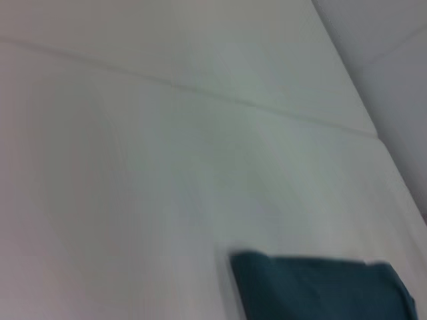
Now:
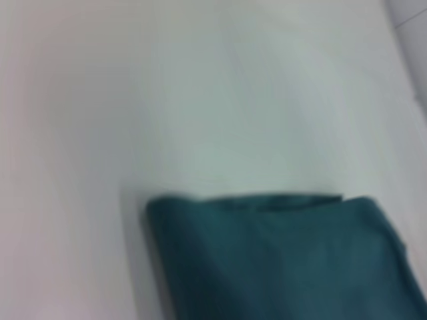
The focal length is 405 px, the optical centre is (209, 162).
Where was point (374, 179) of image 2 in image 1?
[347, 225]
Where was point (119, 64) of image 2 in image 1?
[107, 170]
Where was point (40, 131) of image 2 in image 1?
[43, 249]
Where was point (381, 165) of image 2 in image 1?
[353, 209]
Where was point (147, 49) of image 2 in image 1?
[131, 149]
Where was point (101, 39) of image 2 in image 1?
[90, 151]
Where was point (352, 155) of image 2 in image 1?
[325, 205]
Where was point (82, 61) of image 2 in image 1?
[75, 175]
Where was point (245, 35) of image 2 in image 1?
[218, 112]
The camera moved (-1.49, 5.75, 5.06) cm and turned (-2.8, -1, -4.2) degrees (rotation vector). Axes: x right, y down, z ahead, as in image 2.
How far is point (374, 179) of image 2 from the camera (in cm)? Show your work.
In image 1: (347, 225)
Lens distortion: small
Without the rotation = (347, 225) rotated by (2.8, 1, 4.2) degrees = (350, 215)
Shift in y = 215 − 179 = 36 px
Pixels from centre = 215 − 162 = 53 px
Depth = (focal length × move down − pixels from centre × move ahead) ÷ shift = (405 × 5.75 − 53 × 5.06) ÷ 36 = (2328.75 − 268.18) ÷ 36 = 2060.57 ÷ 36 = 57.2 cm
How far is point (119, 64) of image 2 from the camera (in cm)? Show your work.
In image 1: (107, 170)
Lens distortion: small
Without the rotation = (107, 170) rotated by (2.8, 1, 4.2) degrees = (115, 143)
Shift in y = 143 − 64 = 79 px
Pixels from centre = 143 − 162 = -19 px
Depth = (focal length × move down − pixels from centre × move ahead) ÷ shift = (405 × 5.75 − (-19) × 5.06) ÷ 79 = (2328.75 − (-96.14)) ÷ 79 = 2424.89 ÷ 79 = 30.7 cm
